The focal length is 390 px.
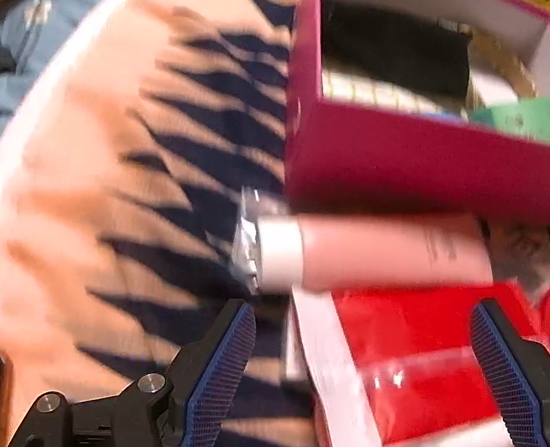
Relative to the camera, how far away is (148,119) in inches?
11.65

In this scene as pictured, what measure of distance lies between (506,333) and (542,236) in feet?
0.92

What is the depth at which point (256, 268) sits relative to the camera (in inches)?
8.87

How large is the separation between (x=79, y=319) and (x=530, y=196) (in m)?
0.33

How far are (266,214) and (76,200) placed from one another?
5.46 inches

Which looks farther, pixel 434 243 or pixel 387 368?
pixel 434 243

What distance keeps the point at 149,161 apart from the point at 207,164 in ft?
0.14

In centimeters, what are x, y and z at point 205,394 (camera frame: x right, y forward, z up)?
(-1.7, 8.0, -3.8)

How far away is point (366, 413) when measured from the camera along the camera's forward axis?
163 mm

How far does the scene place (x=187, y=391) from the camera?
0.08 metres

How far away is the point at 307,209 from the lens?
274 mm

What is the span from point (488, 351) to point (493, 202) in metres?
0.21

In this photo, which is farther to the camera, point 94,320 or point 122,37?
point 122,37

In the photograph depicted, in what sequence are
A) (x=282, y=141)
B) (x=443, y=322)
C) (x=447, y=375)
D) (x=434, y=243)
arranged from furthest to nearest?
(x=282, y=141)
(x=434, y=243)
(x=443, y=322)
(x=447, y=375)

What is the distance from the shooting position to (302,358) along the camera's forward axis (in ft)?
0.64

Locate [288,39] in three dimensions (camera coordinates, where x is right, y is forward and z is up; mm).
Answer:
(7, 361, 184)

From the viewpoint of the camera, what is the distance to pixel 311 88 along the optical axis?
0.668ft

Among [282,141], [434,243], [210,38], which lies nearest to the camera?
[434,243]

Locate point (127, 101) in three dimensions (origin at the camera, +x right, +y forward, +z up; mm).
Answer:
(-127, 298, 98)

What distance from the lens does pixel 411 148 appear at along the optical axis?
212mm

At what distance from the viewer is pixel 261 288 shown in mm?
220

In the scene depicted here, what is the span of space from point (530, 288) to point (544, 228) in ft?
0.23
